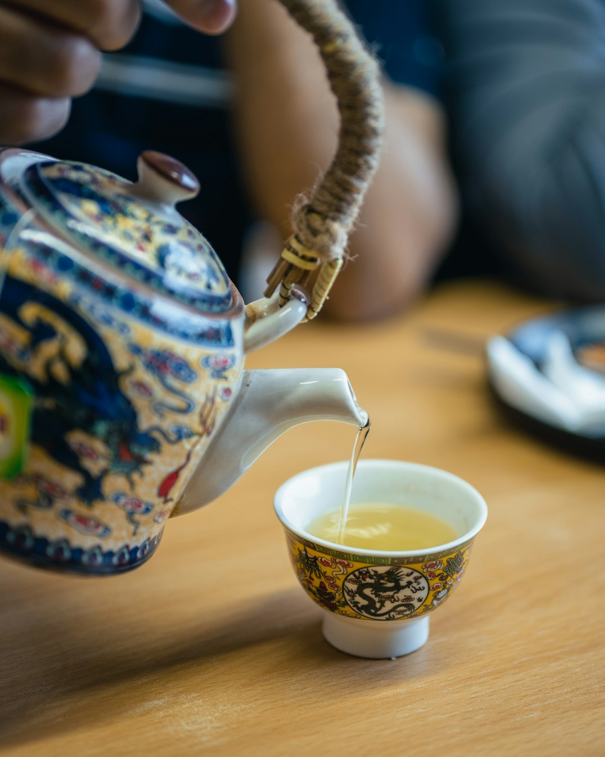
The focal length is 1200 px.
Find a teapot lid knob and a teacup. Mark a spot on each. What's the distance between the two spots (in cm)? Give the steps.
Teapot lid knob: at (164, 179), depth: about 36.8 cm
Teacup: at (379, 569), depth: about 39.1 cm
Offset across the image: about 14.1 cm
Depth offset = 39.1 - 36.8 = 2.3 cm
Straight-line distance = sqrt(offset across the image^2 + depth offset^2) = sqrt(14.1^2 + 2.3^2) = 14.3 cm
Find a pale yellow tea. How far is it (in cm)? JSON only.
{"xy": [383, 527], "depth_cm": 44.0}
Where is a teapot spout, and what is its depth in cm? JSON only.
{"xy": [268, 424], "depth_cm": 39.5}
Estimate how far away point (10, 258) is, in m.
0.346
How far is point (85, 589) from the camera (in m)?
0.452
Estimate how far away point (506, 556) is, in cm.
48.4
